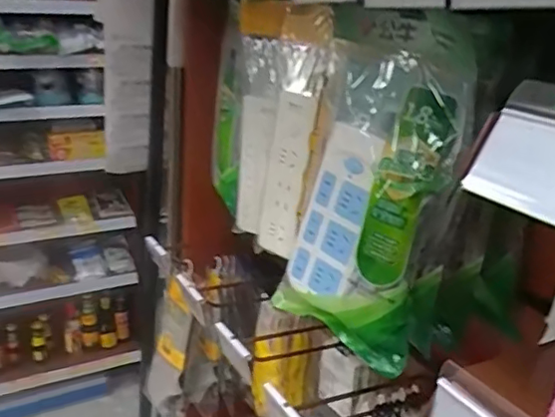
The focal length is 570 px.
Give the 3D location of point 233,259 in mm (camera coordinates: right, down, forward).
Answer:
(-77, 90, 1001)

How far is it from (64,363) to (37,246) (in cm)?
59.9

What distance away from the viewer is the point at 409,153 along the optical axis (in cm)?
49.7

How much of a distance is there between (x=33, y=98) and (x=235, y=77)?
177.3cm

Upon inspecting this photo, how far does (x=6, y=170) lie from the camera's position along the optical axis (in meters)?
2.251

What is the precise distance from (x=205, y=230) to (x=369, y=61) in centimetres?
53.2

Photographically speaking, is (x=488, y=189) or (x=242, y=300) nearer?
(x=488, y=189)

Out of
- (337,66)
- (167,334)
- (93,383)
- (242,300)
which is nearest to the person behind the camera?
(337,66)

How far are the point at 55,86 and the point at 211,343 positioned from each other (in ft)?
5.619

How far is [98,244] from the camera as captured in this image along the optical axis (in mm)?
2689

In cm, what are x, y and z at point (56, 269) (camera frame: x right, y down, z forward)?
(-99.9, 27.7, 251.6)

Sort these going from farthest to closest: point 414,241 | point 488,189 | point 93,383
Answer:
1. point 93,383
2. point 414,241
3. point 488,189

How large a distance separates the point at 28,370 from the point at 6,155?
103.6 cm

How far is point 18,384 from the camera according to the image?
2.555 metres

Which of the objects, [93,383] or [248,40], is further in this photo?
[93,383]

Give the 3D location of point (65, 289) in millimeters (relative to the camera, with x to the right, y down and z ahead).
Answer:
(-956, 366, 2512)

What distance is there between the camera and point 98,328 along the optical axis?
2.685m

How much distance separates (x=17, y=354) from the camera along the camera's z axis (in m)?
2.528

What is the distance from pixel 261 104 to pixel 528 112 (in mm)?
459

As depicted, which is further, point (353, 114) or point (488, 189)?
point (353, 114)

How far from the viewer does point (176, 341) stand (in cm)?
100.6

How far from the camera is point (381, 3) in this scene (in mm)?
386

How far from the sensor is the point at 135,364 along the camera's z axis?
9.028ft
